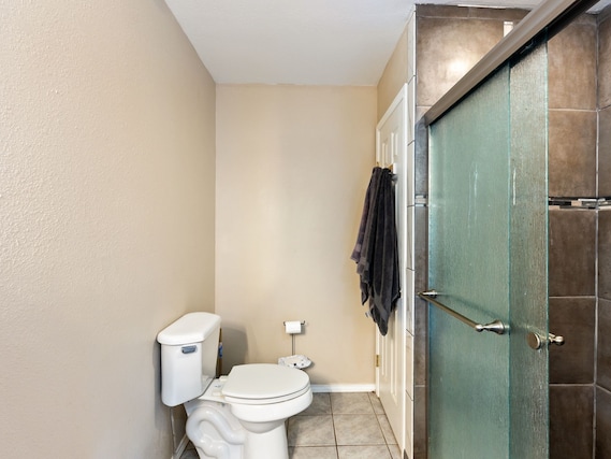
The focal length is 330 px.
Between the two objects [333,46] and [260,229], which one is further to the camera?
[260,229]

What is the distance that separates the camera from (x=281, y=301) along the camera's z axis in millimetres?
2516

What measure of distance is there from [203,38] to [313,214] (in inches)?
52.2

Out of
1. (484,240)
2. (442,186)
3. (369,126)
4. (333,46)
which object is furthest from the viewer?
(369,126)

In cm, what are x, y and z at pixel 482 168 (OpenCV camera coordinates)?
(65, -22, 118)

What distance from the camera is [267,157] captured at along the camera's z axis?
251cm

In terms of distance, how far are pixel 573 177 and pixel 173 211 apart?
202 centimetres

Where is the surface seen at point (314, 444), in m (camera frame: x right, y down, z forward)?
(0.05, 1.25, 1.90)

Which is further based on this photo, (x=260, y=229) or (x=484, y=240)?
(x=260, y=229)

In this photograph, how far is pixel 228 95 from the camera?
2.51 meters

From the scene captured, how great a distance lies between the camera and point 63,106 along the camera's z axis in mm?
944

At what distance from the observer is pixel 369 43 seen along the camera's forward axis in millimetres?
1937

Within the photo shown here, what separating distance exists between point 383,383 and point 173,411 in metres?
1.33

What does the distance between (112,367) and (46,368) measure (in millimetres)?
328

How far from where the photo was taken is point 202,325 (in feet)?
5.51

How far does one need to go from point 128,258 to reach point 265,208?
1323 millimetres

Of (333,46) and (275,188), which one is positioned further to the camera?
(275,188)

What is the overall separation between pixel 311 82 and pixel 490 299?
198cm

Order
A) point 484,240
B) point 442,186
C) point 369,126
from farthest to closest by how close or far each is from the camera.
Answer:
1. point 369,126
2. point 442,186
3. point 484,240

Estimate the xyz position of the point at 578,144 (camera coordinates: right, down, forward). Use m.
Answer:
(1.35, -0.42, 1.58)

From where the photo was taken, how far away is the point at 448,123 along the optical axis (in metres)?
1.44

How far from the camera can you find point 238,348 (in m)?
2.52

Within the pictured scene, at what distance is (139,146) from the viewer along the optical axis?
1359 millimetres
